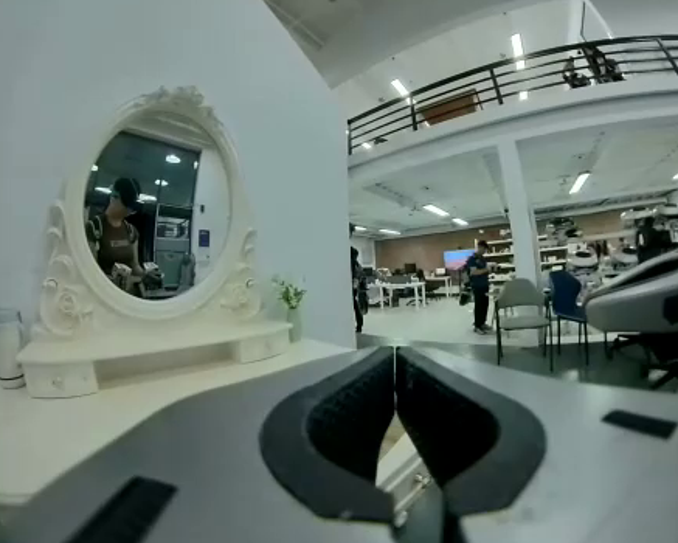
**How far is pixel <382, 87> located from pixel <525, 214>? Report lengths in feet. A rough figure will do.**
15

**How far is pixel <294, 126> located from pixel <424, 342>? Report lengths in feet. A rough figure will do.**
10

**How far is pixel <469, 135> located from pixel <363, 14>? Report lengths in feet. A rough figure will do.**
11

**Which object lies further away from the lens, pixel <424, 342> or pixel <294, 126>?**
pixel <424, 342>

**Say the depth of pixel <525, 214>. Report lengths in feet. A rough figure will do.**
6

